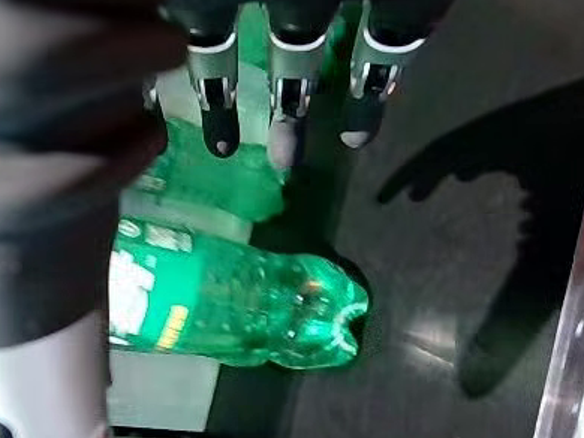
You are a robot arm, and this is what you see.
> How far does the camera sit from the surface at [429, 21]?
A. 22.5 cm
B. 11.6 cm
B
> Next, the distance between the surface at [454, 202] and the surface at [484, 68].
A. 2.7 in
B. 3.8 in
A
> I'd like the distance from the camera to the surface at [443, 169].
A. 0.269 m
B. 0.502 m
A
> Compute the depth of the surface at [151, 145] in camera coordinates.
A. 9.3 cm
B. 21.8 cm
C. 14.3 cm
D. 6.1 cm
D
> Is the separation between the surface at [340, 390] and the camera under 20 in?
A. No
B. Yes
B
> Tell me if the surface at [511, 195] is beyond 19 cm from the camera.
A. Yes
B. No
A
